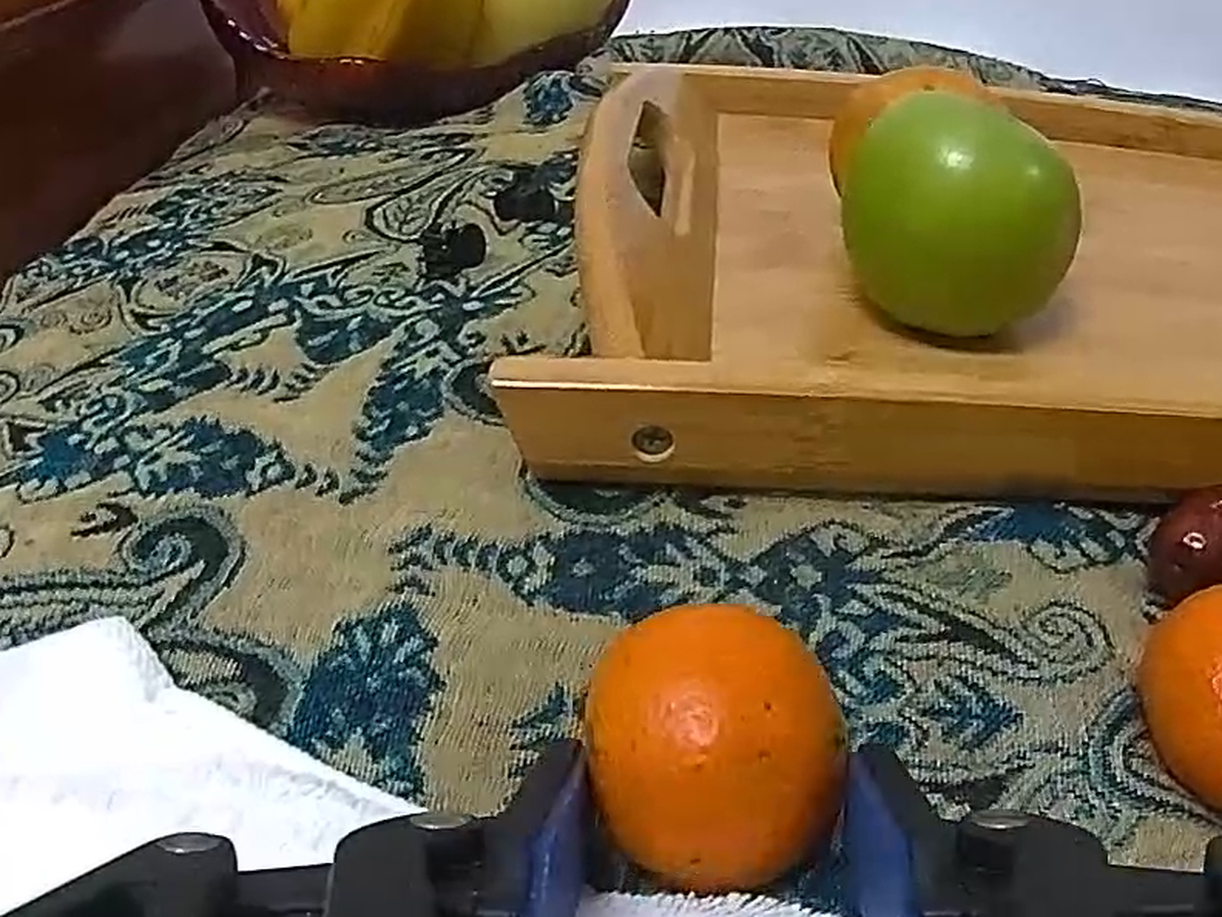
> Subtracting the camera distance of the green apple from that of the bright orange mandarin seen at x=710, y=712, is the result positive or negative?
negative
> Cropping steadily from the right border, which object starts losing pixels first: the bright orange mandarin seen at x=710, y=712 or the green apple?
the green apple
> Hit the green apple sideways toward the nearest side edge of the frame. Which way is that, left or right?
right
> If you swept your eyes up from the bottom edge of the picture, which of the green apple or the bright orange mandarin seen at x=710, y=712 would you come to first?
the bright orange mandarin
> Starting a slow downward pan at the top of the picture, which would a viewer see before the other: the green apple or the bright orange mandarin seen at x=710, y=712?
the green apple
